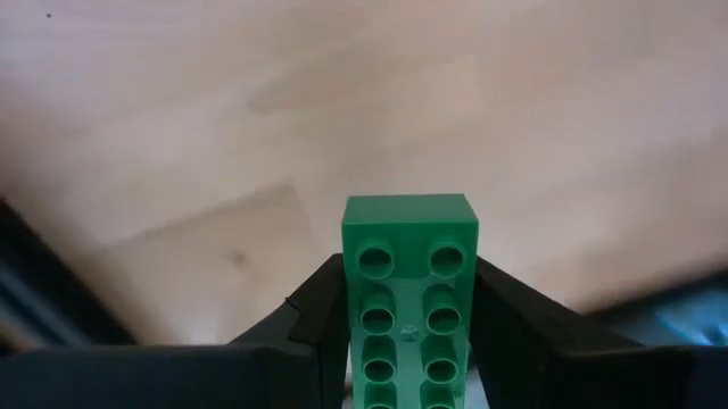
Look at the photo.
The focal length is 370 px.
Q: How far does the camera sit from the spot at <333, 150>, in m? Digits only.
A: 0.158
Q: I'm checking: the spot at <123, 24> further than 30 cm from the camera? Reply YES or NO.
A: NO.
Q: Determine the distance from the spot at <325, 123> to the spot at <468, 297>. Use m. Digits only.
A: 0.095
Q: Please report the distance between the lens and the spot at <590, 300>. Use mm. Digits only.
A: 245
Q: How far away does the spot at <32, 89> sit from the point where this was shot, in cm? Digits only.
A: 12.5
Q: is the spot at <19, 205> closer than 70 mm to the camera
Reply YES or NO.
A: NO.
